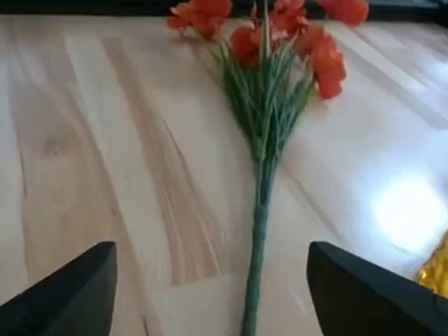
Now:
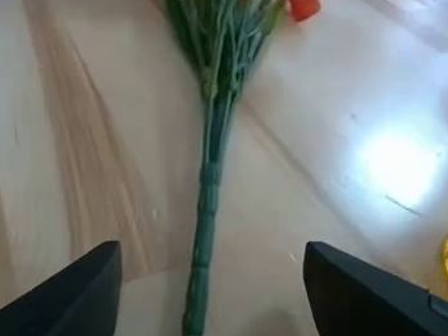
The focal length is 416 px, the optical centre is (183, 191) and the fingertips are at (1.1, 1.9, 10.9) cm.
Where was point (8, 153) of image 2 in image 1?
[123, 188]
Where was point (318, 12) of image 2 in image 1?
[339, 93]
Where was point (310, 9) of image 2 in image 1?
[333, 91]
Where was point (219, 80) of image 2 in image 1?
[267, 148]
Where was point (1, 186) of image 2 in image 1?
[122, 211]
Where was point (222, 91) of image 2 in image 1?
[268, 156]
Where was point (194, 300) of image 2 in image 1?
[252, 290]
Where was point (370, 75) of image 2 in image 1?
[378, 146]
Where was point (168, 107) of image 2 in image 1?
[228, 163]
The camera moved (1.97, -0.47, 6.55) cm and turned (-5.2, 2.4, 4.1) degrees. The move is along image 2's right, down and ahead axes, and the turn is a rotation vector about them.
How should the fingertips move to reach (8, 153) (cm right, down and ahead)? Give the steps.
Same point in image 1: (123, 188)
Lens distortion: small
With the camera's turn undone = (123, 188) rotated by (5.2, -2.4, -4.1) degrees = (103, 155)
Disparity in x = 103 - 8 = 95 px
Pixels from centre = 103 - 183 = -80 px
Depth = (focal length · move right - pixels from centre · move ahead) / disparity = (416 · 1.97 - (-80) · 6.55) / 95 = (819.52 - (-524)) / 95 = 1343.52 / 95 = 14.1 cm
Right of the camera = (x - centre x) · depth / focal length = (8 - 183) · 14.1 / 416 = -5.9 cm
Down from the camera = (y - centre y) · depth / focal length = (153 - 191) · 14.1 / 416 = -1.3 cm
From the fingertips = (right, down, depth) - fingertips = (-5.9, -1.3, 14.1) - (1.1, 1.9, 10.9) = (-7.0, -3.2, 3.2) cm
Is that point where the fingertips would close? no
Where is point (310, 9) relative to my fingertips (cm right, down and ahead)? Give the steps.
Same point in image 1: (333, 91)
Lens distortion: small
With the camera's turn undone = (333, 91) rotated by (5.2, -2.4, -4.1) degrees = (308, 42)
Disparity in y = 42 - 9 = 33 px
Pixels from centre = 42 - 191 = -149 px
Depth = (focal length · move down - pixels from centre · move ahead) / disparity = (416 · (-0.47) - (-149) · 6.55) / 33 = (-195.52 - (-975.95)) / 33 = 780.43 / 33 = 23.6 cm
Right of the camera = (x - centre x) · depth / focal length = (310 - 183) · 23.6 / 416 = 7.2 cm
Down from the camera = (y - centre y) · depth / focal length = (9 - 191) · 23.6 / 416 = -10.3 cm
From the fingertips = (right, down, depth) - fingertips = (7.2, -10.3, 23.6) - (1.1, 1.9, 10.9) = (6.1, -12.2, 12.7) cm
Is that point where the fingertips would close? no
